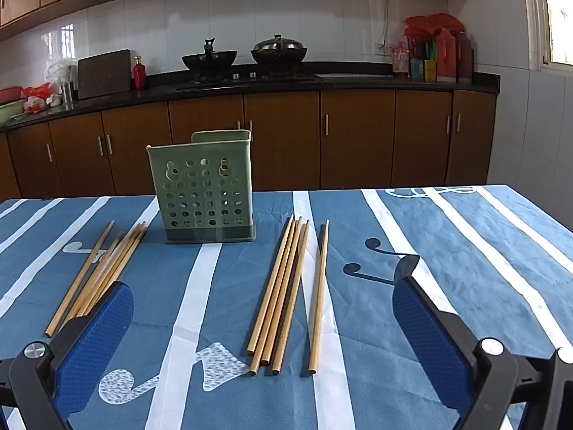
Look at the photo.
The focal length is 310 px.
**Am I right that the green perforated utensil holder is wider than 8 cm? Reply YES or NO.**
YES

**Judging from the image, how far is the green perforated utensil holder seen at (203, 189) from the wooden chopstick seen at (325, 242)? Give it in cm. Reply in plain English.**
It comes to 17.5 cm.

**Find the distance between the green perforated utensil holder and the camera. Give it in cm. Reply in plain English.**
Maybe 40.4 cm.

